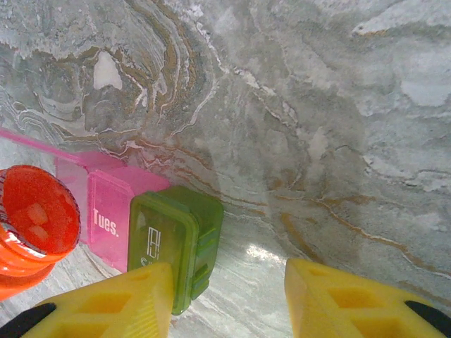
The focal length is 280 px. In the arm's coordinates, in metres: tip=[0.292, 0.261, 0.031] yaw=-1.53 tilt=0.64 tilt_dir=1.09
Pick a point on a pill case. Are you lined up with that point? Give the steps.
Pill case: at (151, 228)
Where the gripper would land if lowered straight down: (250, 256)
Offset right in the image ~ -0.024 m
Offset up in the image ~ 0.014 m
Image right, in the arm's axes = (cos(yaw), sin(yaw)) = (cos(-1.53), sin(-1.53)) = (0.041, -0.999)
Image up, in the arm's axes = (-sin(yaw), cos(yaw)) = (0.999, 0.041)
Move = offset right * image right + offset up * image up = -0.024 * (0.041, -0.999) + 0.014 * (0.999, 0.041) = (0.013, 0.025) m
Goal = tip + move = (0.292, 0.261) + (0.013, 0.025) = (0.305, 0.286) m
Distance to move = sqrt(0.013**2 + 0.025**2) = 0.028 m
Lined up (within 0.02 m)? 0.028 >= 0.02, so no
